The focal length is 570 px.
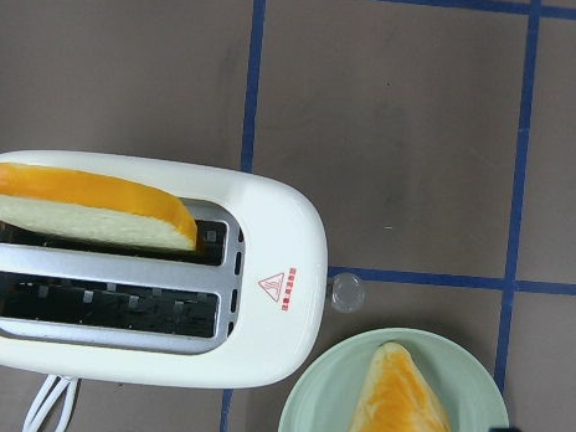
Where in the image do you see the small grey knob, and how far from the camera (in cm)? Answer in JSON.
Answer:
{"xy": [346, 293], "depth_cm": 35.6}

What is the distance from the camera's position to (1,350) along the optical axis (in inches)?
12.45

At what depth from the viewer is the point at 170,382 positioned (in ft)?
1.081

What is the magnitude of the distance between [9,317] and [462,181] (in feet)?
1.237

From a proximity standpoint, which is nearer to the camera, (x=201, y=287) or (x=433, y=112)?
(x=201, y=287)

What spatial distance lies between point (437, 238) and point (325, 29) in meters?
0.207

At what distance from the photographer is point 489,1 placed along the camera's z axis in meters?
0.510

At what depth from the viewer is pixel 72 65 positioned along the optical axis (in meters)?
0.480

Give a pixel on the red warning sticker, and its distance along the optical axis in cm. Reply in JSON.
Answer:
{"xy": [274, 286], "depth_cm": 33.2}

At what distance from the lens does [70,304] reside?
358mm

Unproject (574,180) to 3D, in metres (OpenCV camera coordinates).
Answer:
(0.256, -0.032, 0.522)

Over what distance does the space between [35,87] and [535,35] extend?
434 mm

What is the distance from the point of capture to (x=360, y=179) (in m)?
0.505

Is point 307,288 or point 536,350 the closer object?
point 307,288

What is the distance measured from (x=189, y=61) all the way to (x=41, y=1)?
0.131m

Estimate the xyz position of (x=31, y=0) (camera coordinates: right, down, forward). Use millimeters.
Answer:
(-214, -180, 476)

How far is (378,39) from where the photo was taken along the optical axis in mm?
503

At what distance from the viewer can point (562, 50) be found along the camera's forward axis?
20.36 inches

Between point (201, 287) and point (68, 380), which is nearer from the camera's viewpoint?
point (201, 287)
